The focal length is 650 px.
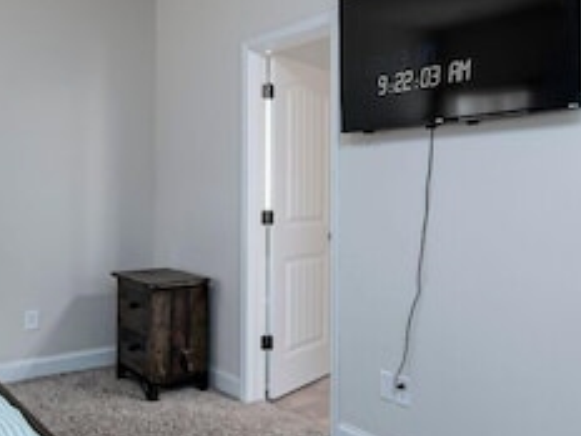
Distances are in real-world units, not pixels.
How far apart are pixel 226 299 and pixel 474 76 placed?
6.66 feet

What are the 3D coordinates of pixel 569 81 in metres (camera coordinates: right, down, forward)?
(0.85, -0.42, 1.94)

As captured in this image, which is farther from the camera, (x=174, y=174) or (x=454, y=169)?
(x=174, y=174)

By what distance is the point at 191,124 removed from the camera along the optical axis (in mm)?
3974

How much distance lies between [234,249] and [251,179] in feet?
1.37

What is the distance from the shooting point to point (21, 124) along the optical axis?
3.83 meters

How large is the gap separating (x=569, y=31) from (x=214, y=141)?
2256mm

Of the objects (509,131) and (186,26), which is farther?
(186,26)

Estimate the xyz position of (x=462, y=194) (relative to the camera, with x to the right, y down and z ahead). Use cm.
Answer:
(64, -9, 238)

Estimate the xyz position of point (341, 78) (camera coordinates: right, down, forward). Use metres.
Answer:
(0.23, -0.62, 2.81)

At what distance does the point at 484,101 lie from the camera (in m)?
2.19

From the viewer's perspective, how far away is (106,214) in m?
4.18

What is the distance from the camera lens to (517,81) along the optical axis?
2086 millimetres

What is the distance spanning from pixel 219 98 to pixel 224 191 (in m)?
0.54

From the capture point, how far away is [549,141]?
6.82ft

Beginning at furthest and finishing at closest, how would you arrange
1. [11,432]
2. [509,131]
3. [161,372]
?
[161,372] → [509,131] → [11,432]

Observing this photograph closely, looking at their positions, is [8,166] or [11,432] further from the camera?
[8,166]

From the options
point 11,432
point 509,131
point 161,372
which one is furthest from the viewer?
point 161,372

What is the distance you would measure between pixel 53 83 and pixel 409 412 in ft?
9.25

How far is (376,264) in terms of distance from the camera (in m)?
2.76

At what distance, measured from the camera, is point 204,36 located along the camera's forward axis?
12.6 feet

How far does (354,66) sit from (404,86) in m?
0.32

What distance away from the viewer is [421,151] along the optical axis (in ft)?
8.36
